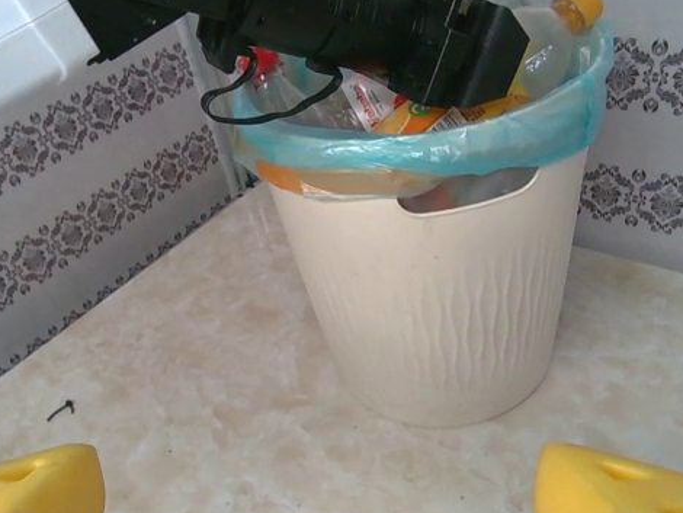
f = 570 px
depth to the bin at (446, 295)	16.0 inches
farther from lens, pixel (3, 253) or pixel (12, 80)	pixel (3, 253)
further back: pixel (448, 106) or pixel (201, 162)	pixel (201, 162)
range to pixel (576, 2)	15.7 inches
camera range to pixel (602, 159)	24.1 inches
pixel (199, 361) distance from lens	25.0 inches
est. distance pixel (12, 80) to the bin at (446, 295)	11.6 inches
